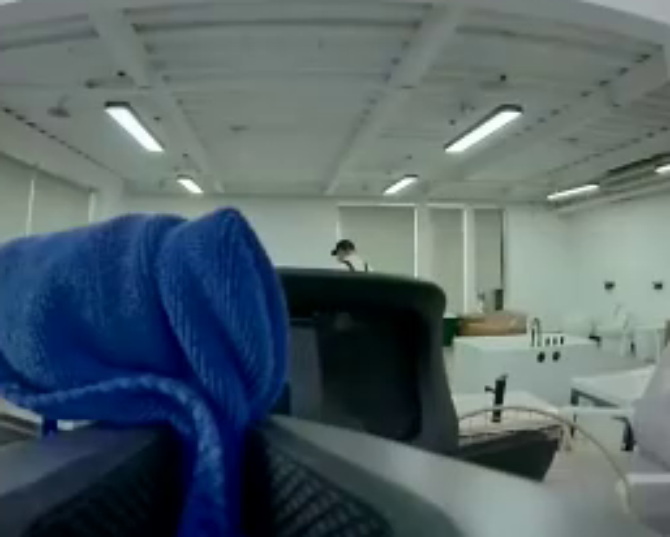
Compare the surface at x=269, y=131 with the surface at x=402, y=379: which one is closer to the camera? The surface at x=402, y=379
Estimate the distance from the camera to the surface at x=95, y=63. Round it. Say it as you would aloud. Two hundred thirty-seven centimetres
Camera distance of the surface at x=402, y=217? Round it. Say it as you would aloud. Six hundred sixteen centimetres
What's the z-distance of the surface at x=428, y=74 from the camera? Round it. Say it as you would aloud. Three hundred one centimetres
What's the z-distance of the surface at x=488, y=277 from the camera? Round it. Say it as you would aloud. Six hundred twenty-one centimetres
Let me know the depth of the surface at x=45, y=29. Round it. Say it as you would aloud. One hundred eighty-three centimetres
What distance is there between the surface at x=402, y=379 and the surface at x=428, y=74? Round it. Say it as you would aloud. Three hundred twenty centimetres
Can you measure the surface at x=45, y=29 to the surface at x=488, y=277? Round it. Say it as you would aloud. Six hundred thirty-one centimetres
